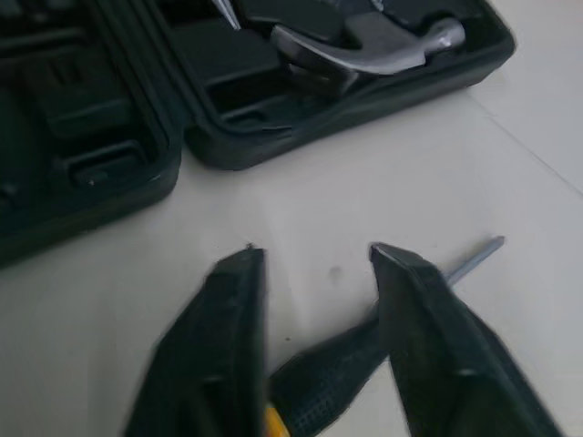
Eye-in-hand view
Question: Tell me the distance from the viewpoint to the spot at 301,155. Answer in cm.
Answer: Approximately 18.1 cm.

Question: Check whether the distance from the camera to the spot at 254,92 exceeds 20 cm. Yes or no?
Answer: no

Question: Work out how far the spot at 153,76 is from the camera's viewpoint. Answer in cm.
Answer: 14.0 cm or so.

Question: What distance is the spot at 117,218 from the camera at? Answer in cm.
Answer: Estimated at 13.6 cm.

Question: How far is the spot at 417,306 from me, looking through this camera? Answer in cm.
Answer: Estimated at 6.7 cm.

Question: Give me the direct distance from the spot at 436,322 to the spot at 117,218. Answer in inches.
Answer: They're about 4.7 in apart.

